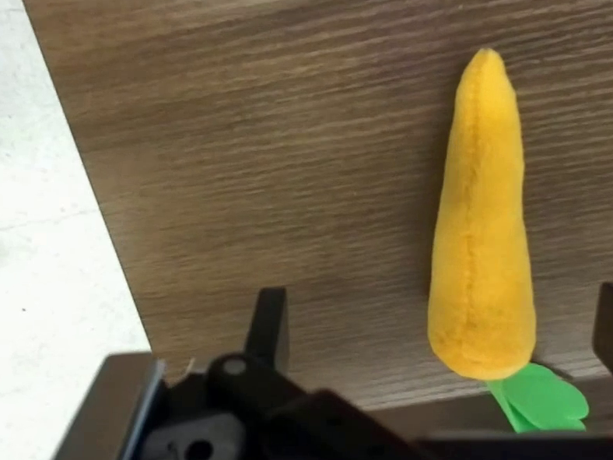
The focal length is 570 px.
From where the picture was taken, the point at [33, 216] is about 106.8 cm away.
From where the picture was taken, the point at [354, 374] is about 25.5 cm away.
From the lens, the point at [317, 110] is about 21.4 cm away.
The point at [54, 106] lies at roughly 98.0 cm from the camera.
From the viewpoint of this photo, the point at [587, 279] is 22.6 cm away.
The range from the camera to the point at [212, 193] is 23.2 cm.
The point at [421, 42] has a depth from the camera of 20.1 cm.
